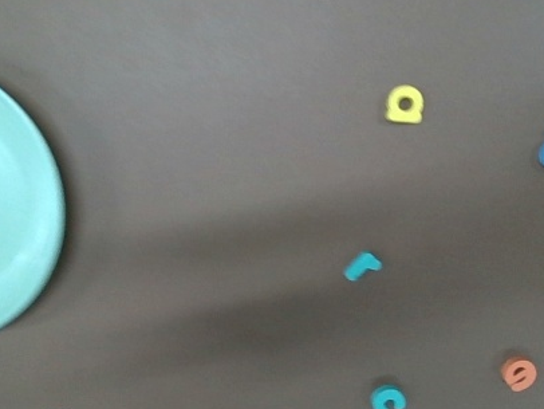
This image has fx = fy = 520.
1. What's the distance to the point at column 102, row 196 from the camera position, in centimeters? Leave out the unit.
37.0
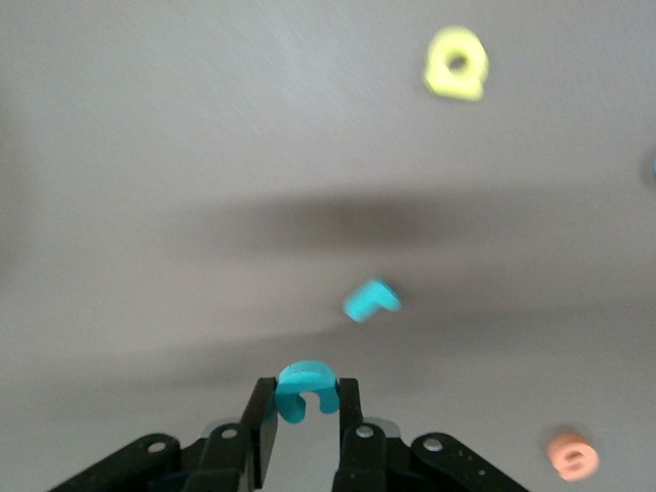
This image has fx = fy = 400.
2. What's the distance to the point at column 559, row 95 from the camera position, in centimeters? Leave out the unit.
18.7
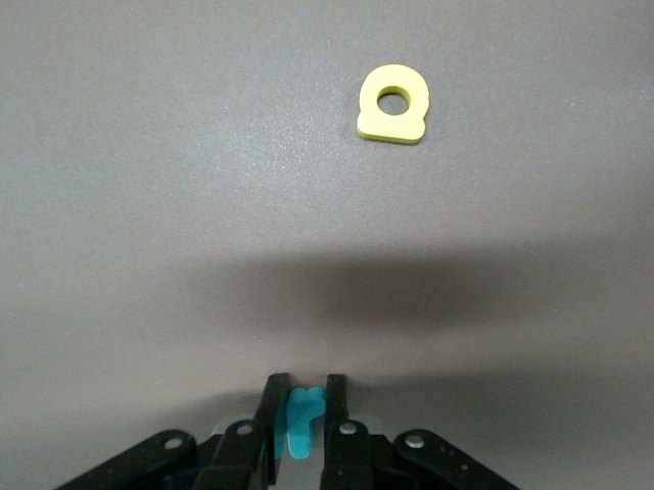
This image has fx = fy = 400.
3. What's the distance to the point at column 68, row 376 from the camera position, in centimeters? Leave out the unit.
15.8
